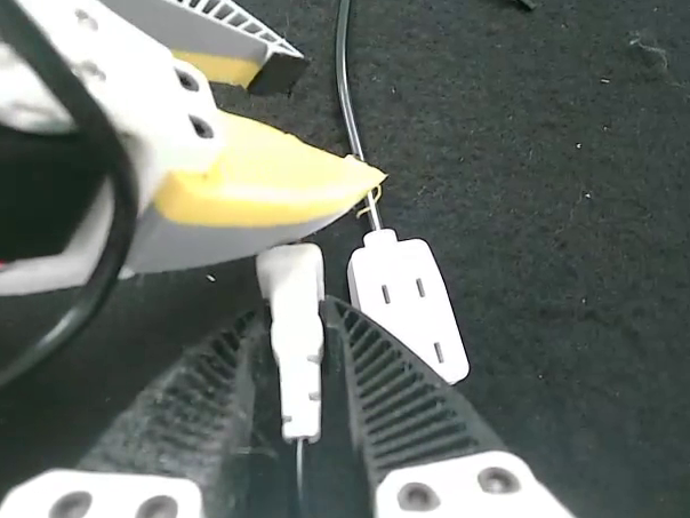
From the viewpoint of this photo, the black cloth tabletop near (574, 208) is 8 in away.
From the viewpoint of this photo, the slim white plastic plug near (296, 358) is 4 in away.
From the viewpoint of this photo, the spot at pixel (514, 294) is 8 in away.
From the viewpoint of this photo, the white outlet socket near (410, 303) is 7 in away.
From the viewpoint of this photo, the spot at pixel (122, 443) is 3 in away.
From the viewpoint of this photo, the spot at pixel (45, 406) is 6 in away.
